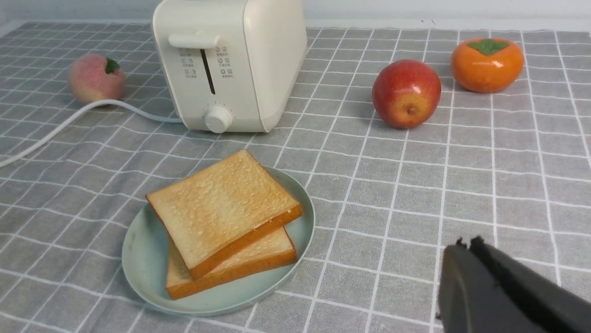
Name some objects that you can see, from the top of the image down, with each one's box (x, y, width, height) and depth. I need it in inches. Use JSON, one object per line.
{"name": "white toaster", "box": [152, 0, 155, 133], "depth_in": 18.3}
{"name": "orange persimmon", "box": [451, 38, 73, 55], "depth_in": 20.7}
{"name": "pink peach", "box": [68, 54, 58, 50], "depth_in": 23.7}
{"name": "red apple", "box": [372, 59, 69, 70], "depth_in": 18.7}
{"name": "toasted bread slice", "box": [146, 149, 156, 131], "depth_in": 15.9}
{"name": "light green plate", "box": [122, 167, 193, 149], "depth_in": 16.3}
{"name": "toasted bread slice", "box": [166, 228, 131, 72], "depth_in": 15.0}

